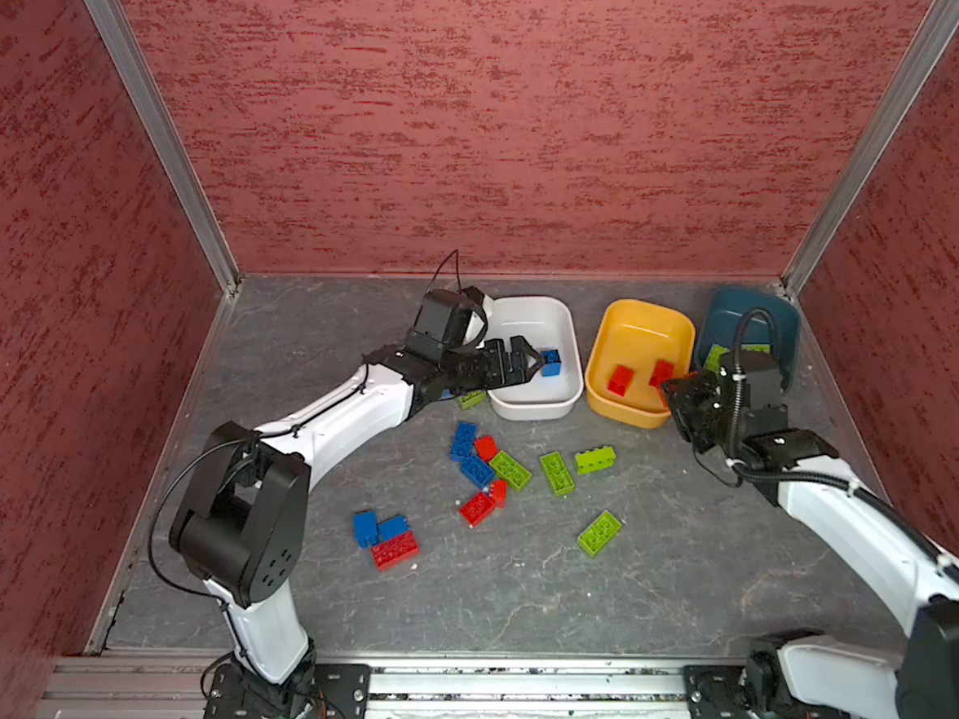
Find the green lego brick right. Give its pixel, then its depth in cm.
(603, 457), 95.5 cm
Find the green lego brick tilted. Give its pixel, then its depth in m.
(508, 467), 0.945 m
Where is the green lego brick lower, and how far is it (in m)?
(598, 535), 0.882 m
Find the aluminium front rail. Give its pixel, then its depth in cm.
(618, 696), 76.8 cm
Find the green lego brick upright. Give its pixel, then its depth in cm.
(554, 466), 95.4 cm
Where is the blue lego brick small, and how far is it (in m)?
(395, 527), 0.891 m
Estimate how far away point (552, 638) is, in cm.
80.6
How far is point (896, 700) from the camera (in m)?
0.488
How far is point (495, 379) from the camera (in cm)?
79.8
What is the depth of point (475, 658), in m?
0.802
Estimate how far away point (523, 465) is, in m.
0.958
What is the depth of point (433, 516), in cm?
91.2
